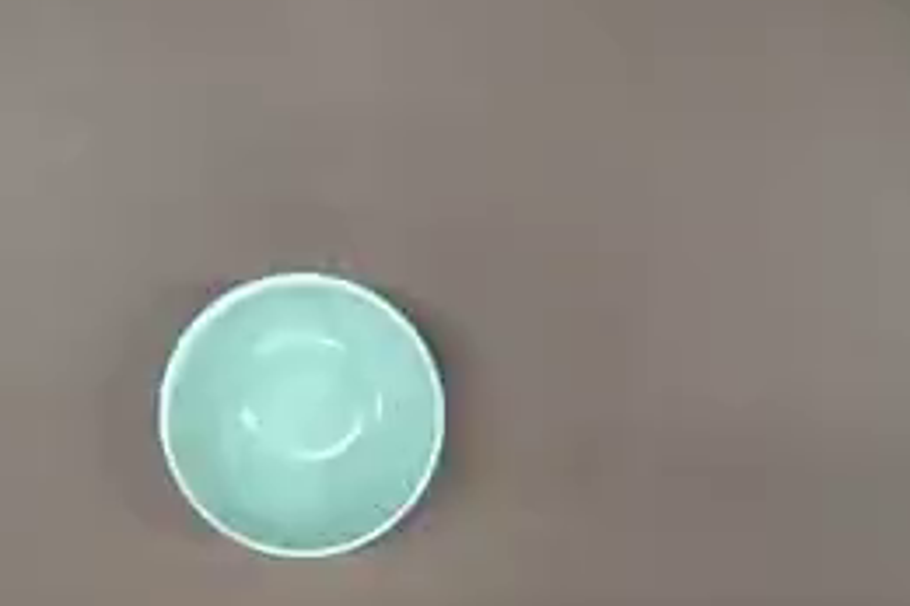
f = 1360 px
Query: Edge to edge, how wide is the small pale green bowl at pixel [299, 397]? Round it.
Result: Approximately 12 centimeters.
